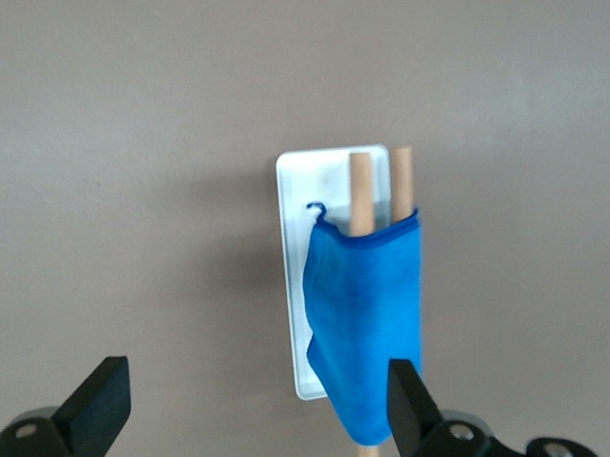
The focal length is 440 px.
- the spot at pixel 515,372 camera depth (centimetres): 49
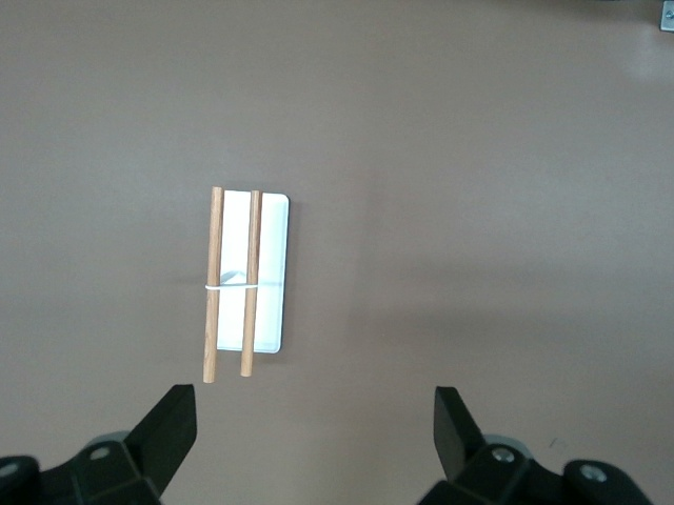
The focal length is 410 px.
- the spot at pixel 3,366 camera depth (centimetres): 62
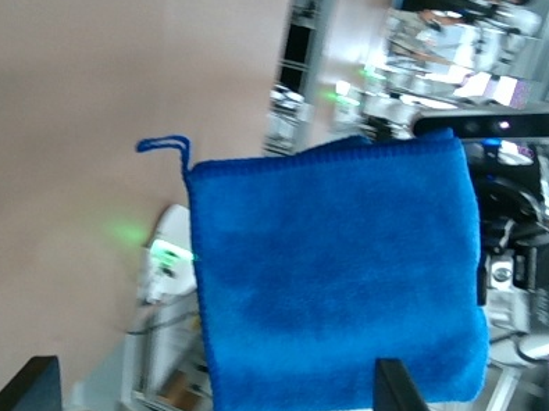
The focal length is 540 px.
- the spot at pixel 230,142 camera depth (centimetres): 143
